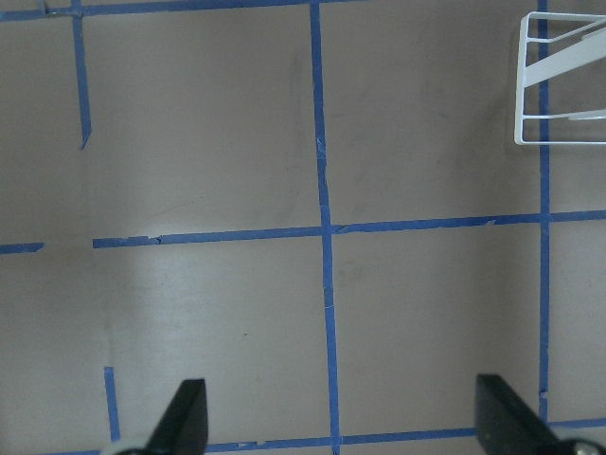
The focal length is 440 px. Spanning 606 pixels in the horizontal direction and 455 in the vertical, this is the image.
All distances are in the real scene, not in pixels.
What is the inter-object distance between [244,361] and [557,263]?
1.181 feet

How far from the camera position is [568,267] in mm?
483

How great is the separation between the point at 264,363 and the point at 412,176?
0.852ft

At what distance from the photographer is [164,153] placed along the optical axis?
463mm

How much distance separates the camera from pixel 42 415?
48.9 cm

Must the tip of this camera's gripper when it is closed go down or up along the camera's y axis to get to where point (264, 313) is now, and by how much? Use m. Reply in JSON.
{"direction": "down", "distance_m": 0.036}

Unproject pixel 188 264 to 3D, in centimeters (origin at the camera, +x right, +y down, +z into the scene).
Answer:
(-12.5, 4.0, 47.5)

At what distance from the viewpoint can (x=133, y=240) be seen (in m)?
0.471

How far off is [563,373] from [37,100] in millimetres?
644

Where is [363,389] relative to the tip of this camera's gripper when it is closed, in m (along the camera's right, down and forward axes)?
(0.053, 0.123, 0.332)

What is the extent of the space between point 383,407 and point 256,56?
0.405m

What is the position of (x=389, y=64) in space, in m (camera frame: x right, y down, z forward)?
(0.088, -0.169, 0.458)

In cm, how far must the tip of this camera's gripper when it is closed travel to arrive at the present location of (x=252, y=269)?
32.4

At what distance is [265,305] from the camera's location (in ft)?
1.579

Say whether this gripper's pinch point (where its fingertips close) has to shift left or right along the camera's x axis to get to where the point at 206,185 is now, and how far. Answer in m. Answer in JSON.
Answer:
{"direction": "left", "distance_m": 0.116}

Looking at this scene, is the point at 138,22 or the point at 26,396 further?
the point at 26,396

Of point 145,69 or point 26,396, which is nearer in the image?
point 145,69

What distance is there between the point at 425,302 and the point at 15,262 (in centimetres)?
44.6

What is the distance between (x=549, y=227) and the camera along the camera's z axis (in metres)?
0.479

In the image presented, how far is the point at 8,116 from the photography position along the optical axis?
456mm

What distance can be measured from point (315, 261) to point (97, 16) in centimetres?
33.9

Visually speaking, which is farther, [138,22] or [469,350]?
[469,350]

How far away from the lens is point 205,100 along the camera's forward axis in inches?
18.05

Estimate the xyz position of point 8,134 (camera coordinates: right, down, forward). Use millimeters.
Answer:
(-310, -98, 458)

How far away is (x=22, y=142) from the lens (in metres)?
0.459
